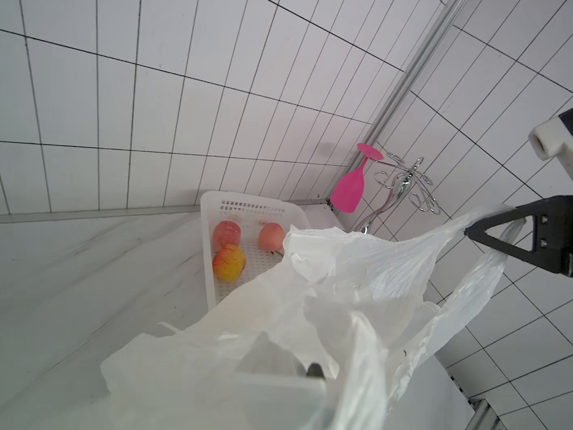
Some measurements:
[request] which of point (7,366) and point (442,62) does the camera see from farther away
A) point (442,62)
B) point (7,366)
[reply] A
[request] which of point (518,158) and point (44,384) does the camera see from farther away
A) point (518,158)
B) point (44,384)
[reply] A
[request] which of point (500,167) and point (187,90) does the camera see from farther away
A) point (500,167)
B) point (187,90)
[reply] A
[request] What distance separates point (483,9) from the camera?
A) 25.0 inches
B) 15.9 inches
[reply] A
